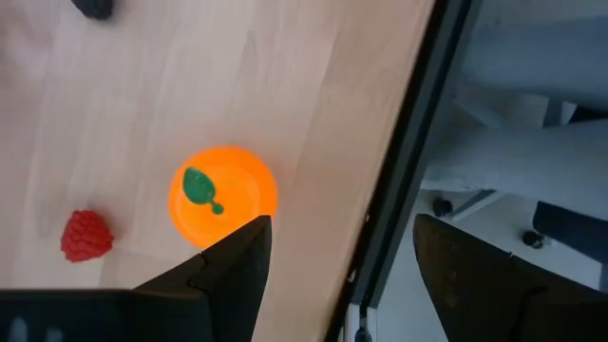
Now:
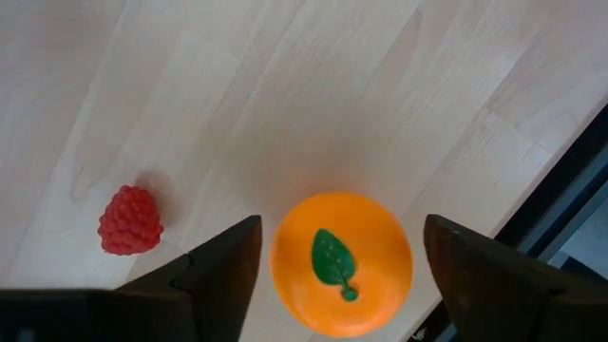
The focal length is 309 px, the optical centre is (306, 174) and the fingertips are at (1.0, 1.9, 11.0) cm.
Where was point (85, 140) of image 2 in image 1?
[39, 184]
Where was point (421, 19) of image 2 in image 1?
[255, 38]
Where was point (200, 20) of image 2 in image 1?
[101, 79]
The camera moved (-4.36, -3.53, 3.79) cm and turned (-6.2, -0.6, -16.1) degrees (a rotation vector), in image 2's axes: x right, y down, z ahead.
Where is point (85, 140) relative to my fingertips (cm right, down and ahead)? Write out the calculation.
Same point in image 1: (39, 184)
Lens distortion: small
Without the rotation = (39, 184) rotated by (6.2, 0.6, 16.1) degrees = (53, 76)
Disparity in y = 76 - 140 = -64 px
Pixels from centre = 76 - 174 = -98 px
Depth = (focal length * move down - pixels from centre * move ahead) / disparity = (309 * (-3.53) - (-98) * 3.79) / (-64) = (-1090.77 - (-371.42)) / (-64) = -719.35 / (-64) = 11.2 cm
Right of the camera = (x - centre x) * depth / focal length = (85 - 306) * 11.2 / 309 = -8.0 cm
Down from the camera = (y - centre y) * depth / focal length = (140 - 174) * 11.2 / 309 = -1.2 cm
From the fingertips = (right, down, depth) - fingertips = (-8.0, -1.2, 11.2) - (1.0, 1.9, 11.0) = (-9.0, -3.1, 0.2) cm
Is that point where the fingertips would close? no
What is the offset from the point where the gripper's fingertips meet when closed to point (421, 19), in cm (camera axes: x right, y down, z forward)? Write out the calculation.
Same point in image 1: (255, 38)
Lens distortion: small
Without the rotation = (255, 38) rotated by (6.2, 0.6, 16.1) degrees = (302, -13)
Disparity in x = 302 - 421 = -119 px
Pixels from centre = 302 - 306 = -4 px
Depth = (focal length * move right - pixels from centre * move ahead) / disparity = (309 * (-4.36) - (-4) * 3.79) / (-119) = (-1347.24 - (-15.16)) / (-119) = -1332.08 / (-119) = 11.2 cm
Right of the camera = (x - centre x) * depth / focal length = (421 - 306) * 11.2 / 309 = 4.2 cm
Down from the camera = (y - centre y) * depth / focal length = (19 - 174) * 11.2 / 309 = -5.6 cm
From the fingertips = (right, down, depth) - fingertips = (4.2, -5.6, 11.2) - (1.0, 1.9, 11.0) = (3.2, -7.5, 0.2) cm
Is that point where the fingertips would close? no
